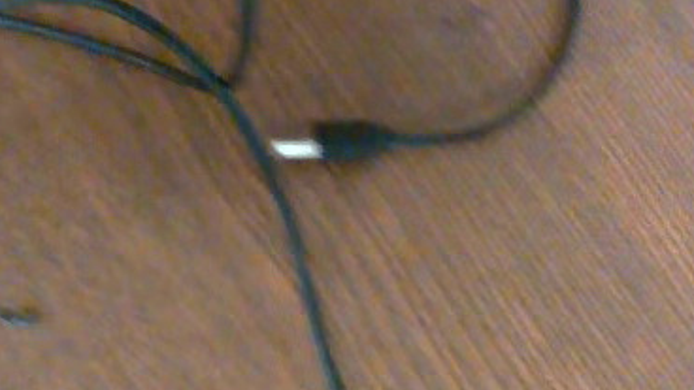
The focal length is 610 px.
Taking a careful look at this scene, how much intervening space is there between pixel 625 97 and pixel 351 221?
10.3 centimetres

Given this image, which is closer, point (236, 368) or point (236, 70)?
point (236, 368)

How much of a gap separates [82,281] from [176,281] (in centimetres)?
2.5

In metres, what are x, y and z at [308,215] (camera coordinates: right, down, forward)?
(-0.011, 0.006, 0.179)

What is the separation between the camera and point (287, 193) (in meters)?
0.180

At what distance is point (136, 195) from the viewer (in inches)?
6.81

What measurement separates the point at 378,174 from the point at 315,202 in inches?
0.83

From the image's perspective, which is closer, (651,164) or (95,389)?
(95,389)

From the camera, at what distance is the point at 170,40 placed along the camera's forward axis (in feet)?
0.609

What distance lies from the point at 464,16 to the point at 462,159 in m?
0.050

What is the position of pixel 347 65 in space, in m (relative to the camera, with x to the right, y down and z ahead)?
(0.000, -0.040, 0.194)

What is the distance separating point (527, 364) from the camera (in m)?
0.177

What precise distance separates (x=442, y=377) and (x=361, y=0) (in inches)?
4.73

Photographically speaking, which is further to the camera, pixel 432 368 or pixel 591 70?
pixel 591 70

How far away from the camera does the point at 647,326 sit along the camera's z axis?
186 millimetres

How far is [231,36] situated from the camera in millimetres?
190

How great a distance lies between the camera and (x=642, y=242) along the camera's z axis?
0.193 metres

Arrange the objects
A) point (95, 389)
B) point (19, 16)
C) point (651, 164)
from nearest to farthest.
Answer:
1. point (95, 389)
2. point (19, 16)
3. point (651, 164)

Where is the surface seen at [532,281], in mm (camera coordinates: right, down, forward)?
(56, 26, 184)

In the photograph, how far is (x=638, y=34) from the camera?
215 mm

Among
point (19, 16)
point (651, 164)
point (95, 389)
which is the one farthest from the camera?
point (651, 164)

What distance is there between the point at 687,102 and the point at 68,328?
207 mm

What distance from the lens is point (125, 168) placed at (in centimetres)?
17.5
